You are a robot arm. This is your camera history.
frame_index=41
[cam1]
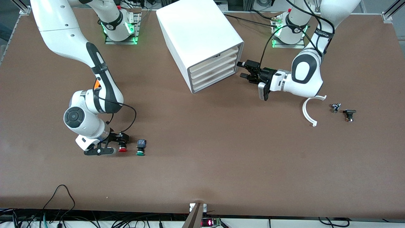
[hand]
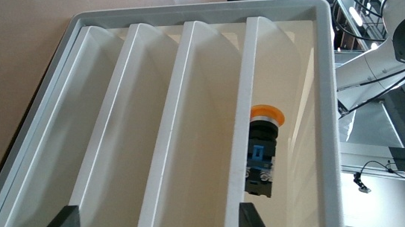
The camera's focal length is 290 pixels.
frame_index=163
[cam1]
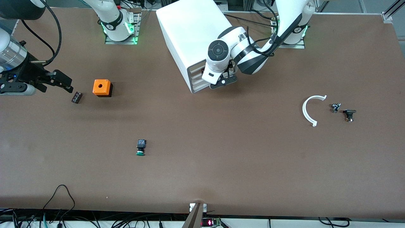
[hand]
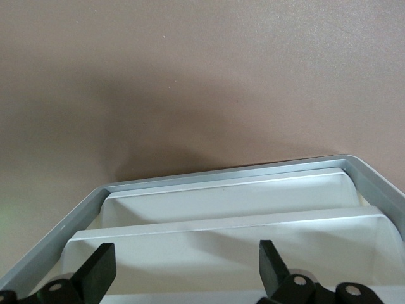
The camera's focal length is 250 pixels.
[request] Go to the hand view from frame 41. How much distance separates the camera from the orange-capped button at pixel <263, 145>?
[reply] Looks like 25.0 cm.
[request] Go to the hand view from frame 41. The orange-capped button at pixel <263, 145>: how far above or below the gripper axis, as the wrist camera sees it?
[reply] Looks like 1.8 cm up.
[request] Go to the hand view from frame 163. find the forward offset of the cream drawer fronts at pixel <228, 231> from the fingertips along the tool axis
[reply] The cream drawer fronts at pixel <228, 231> are 2.3 cm ahead.
